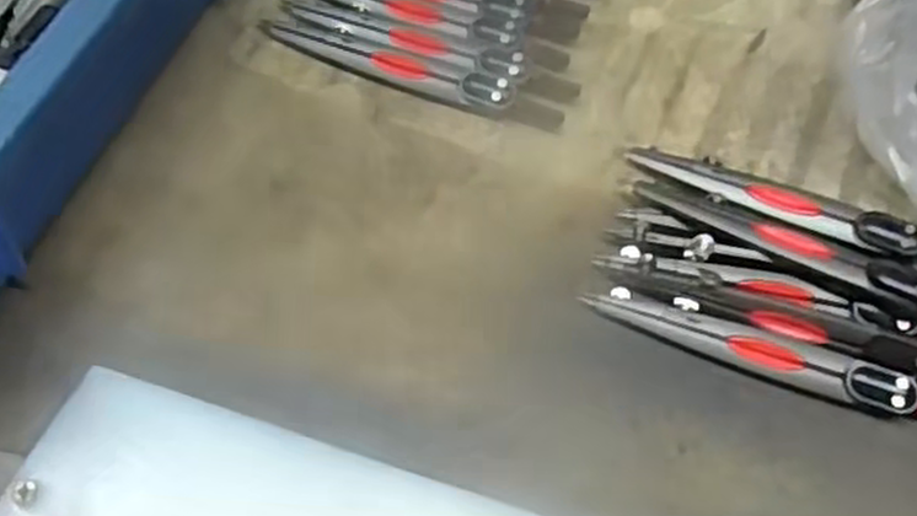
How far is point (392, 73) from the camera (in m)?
0.382
